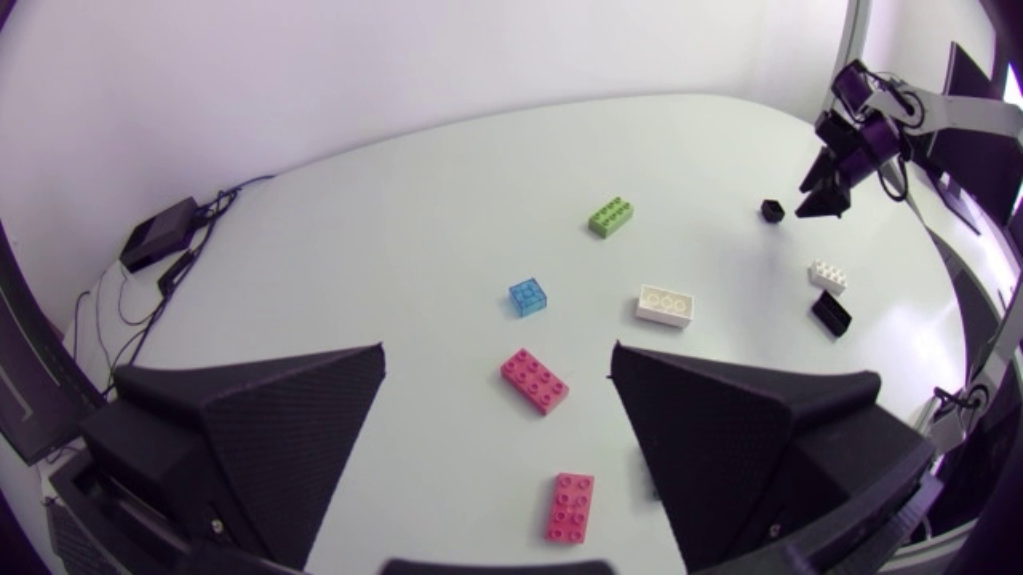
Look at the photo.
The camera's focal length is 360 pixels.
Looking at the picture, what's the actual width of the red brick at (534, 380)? 3.6 cm.
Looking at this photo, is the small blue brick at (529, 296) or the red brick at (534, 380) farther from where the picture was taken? The small blue brick.
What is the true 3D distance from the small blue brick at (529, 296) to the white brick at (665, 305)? 15.4 cm.
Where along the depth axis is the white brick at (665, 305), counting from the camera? 37.1 cm.
